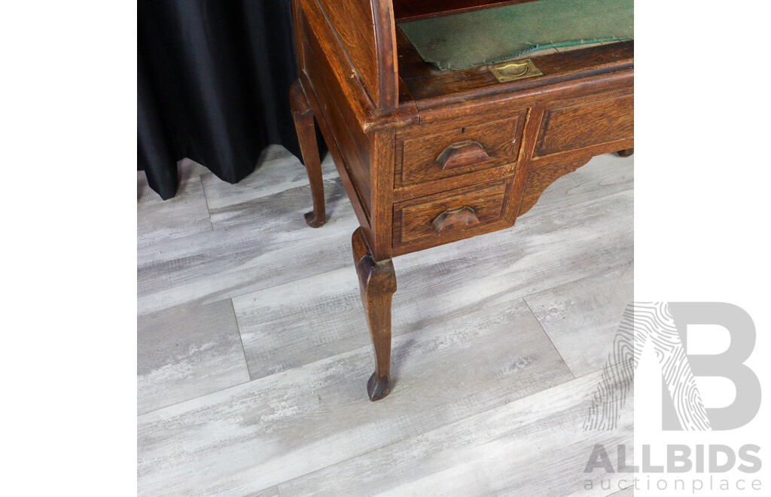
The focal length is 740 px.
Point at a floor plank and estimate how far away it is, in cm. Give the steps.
Position in the image: (341, 405)
Opposite edges: (140, 467), (550, 343)
Size in pixels = sqrt((550 - 140)^2 + (467 - 343)^2) = 428 px
Real size: about 108.9 cm
Distance = focal length * real size / size in pixels = 740 * 108.9 / 428 = 188.3 cm
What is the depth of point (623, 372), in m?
1.952
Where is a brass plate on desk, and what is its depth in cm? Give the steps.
Position in the image: (514, 70)
Opposite edges: (489, 71), (542, 72)
Size in pixels = sqrt((542 - 489)^2 + (72 - 71)^2) = 53 px
Real size: about 9.7 cm
Distance = focal length * real size / size in pixels = 740 * 9.7 / 53 = 135.4 cm
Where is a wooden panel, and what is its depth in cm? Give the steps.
Position in the image: (340, 122)
Opposite edges: (301, 15), (367, 222)
Size in pixels = sqrt((367 - 301)^2 + (222 - 15)^2) = 217 px
Real size: about 46.3 cm
Distance = focal length * real size / size in pixels = 740 * 46.3 / 217 = 157.9 cm
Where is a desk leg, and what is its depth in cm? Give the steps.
Position in the image: (376, 309)
Opposite edges: (361, 228), (384, 396)
Size in pixels = sqrt((384 - 361)^2 + (396 - 228)^2) = 170 px
Real size: about 36.8 cm
Distance = focal length * real size / size in pixels = 740 * 36.8 / 170 = 160.2 cm
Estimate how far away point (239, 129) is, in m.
2.318
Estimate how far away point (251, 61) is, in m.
2.257
